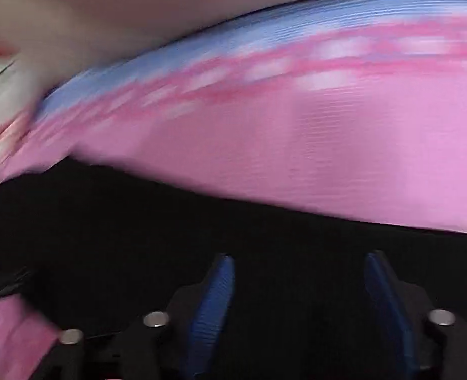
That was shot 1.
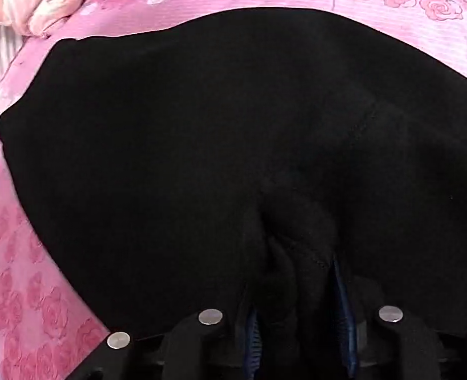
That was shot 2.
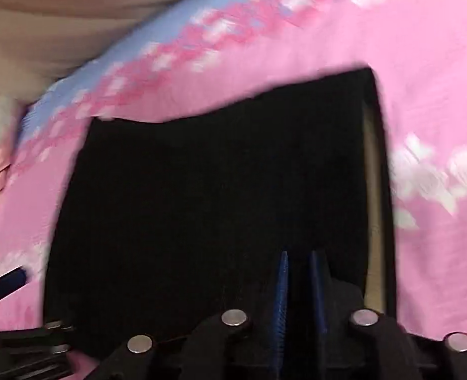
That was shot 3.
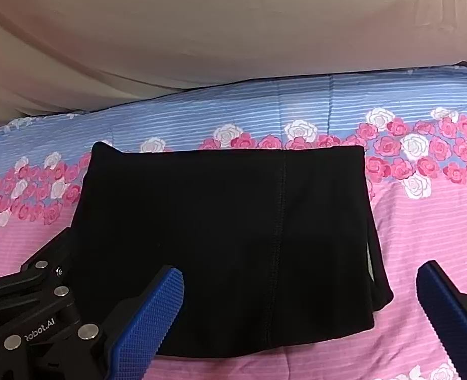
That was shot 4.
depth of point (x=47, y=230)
329 millimeters
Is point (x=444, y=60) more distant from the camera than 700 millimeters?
No
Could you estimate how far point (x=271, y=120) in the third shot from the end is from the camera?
169 millimeters
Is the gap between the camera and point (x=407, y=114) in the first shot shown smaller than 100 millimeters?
No
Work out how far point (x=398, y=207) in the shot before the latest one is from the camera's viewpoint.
165 millimeters
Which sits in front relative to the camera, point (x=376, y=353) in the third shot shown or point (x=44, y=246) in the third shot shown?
Point (x=376, y=353) in the third shot shown
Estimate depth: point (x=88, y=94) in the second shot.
250 millimeters
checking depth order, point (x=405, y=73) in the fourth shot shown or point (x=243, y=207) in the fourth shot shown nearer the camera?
Point (x=243, y=207) in the fourth shot shown
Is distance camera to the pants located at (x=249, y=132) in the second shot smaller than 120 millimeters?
No
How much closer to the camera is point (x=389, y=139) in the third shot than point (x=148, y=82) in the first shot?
319 millimeters
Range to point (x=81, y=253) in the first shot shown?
337 millimeters
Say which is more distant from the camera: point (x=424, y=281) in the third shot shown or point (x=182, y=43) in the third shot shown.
Point (x=182, y=43) in the third shot shown
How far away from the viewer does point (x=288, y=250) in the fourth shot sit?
246 millimeters
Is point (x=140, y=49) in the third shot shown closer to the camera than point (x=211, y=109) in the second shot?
No
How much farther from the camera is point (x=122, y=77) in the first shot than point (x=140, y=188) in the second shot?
393 millimeters
